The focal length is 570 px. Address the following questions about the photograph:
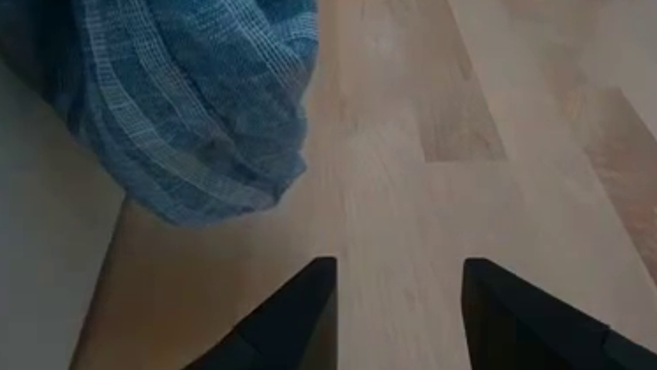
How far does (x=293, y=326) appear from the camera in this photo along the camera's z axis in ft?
0.25

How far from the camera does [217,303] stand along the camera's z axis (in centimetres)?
23.0

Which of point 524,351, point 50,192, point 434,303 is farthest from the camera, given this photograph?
point 434,303

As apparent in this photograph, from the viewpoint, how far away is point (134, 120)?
0.467ft

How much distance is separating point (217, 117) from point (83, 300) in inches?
4.36

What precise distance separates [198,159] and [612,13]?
1.247 feet

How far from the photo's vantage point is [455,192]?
276 millimetres

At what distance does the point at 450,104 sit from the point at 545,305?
0.852ft

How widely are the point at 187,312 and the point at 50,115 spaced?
93 mm

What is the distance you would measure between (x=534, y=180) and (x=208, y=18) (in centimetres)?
20.3

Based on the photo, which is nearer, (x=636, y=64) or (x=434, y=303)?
(x=434, y=303)

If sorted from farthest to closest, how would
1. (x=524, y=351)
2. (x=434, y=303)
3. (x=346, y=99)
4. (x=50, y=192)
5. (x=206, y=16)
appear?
(x=346, y=99) > (x=434, y=303) > (x=50, y=192) > (x=206, y=16) > (x=524, y=351)

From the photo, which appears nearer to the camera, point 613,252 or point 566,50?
point 613,252

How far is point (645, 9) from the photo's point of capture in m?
0.42

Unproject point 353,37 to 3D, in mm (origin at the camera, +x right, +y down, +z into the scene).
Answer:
(17, -101, 390)

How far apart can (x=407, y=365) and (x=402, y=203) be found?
0.278 ft

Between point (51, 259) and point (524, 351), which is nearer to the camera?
point (524, 351)

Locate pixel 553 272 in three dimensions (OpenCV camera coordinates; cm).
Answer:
(9.6, 3.7, 23.9)

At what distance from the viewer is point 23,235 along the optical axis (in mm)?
164

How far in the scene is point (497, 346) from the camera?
0.09 metres

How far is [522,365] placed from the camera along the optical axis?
0.08 meters

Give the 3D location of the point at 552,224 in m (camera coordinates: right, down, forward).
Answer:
(0.103, 0.018, 0.259)

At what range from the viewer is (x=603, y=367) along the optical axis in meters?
0.06
